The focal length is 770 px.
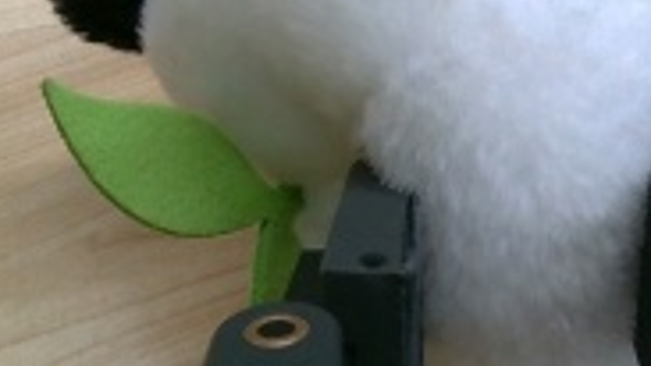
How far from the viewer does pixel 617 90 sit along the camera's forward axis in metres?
0.09

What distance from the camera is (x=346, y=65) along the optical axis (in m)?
0.10

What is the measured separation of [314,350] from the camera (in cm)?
7.0

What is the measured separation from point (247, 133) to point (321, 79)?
27 mm

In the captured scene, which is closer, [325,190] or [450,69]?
[450,69]

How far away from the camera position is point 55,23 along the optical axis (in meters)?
0.20

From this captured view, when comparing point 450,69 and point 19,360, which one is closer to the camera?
point 450,69

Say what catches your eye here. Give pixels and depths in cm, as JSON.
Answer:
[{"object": "green felt leaf", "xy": [161, 165], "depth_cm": 12.6}]

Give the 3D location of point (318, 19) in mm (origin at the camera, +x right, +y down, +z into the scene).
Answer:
(0, -20, 95)

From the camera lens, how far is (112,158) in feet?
0.41

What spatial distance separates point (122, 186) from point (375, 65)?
0.05 m

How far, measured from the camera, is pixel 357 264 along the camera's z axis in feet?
0.25

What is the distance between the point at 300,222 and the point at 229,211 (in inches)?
0.46

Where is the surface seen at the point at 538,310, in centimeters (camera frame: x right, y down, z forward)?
(2.6, 1.6, 9.2)

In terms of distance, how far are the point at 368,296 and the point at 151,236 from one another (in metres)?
0.10

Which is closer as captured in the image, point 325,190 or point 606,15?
point 606,15

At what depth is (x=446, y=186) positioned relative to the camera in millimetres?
90

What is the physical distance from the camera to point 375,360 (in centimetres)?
7.8
